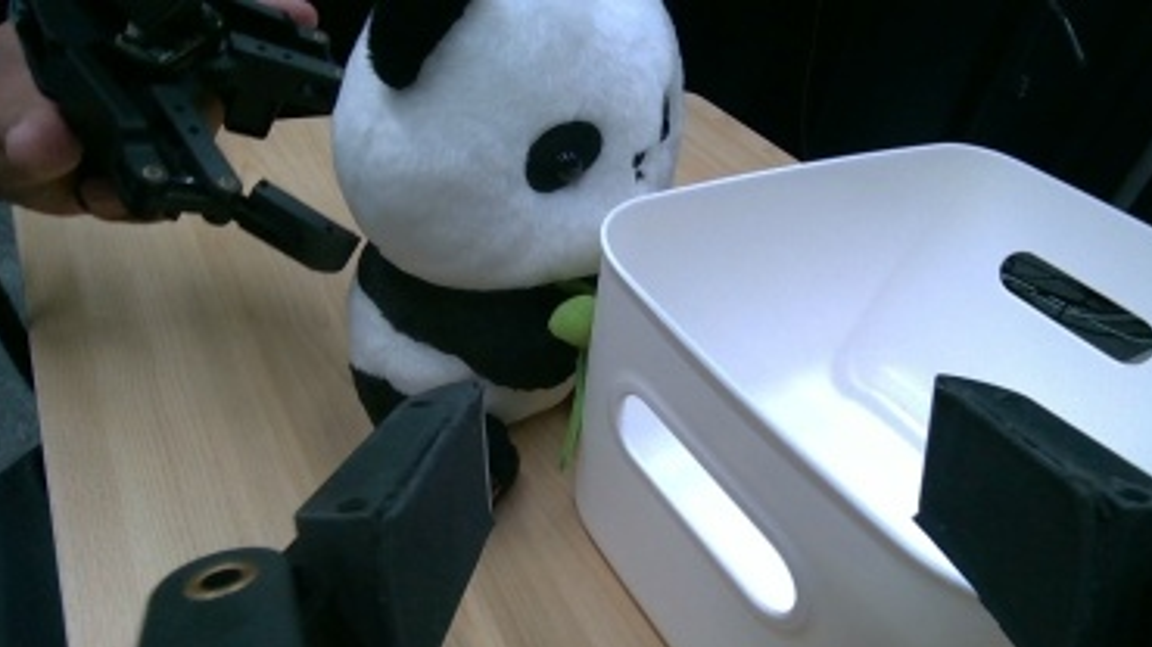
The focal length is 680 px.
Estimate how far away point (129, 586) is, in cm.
25.0
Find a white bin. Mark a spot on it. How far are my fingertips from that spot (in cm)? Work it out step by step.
Where the fingertips would meet: at (706, 412), depth ≈ 11.2 cm
White bin: at (801, 290), depth ≈ 35.2 cm
Ahead = object depth - fingertip depth = 35.2 - 11.2 = 24.0 cm
Right of the fingertips ≈ 6.9 cm
Down from the fingertips ≈ -4.9 cm
Straight-line distance = √(ahead² + right² + down²) = √(24.0² + 6.9² + (-4.9)²) = 25.4 cm
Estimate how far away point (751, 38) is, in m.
1.392
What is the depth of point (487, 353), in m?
0.270
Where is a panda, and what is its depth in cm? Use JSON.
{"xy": [509, 113], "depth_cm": 22.0}
